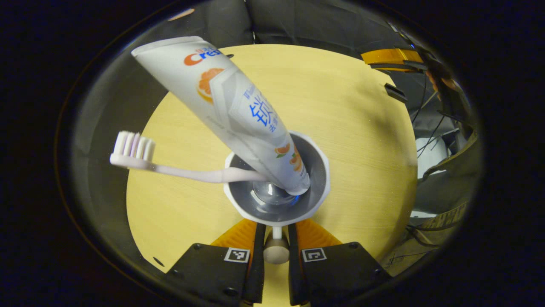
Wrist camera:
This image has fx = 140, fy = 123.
Comparing point (168,124) with the desktop at (362,140), the nearer to the camera is the desktop at (362,140).
Comparing point (234,219) with point (332,102), the nearer to the camera is point (234,219).
Comparing point (208,164) with point (258,66), the nearer to the camera is point (208,164).
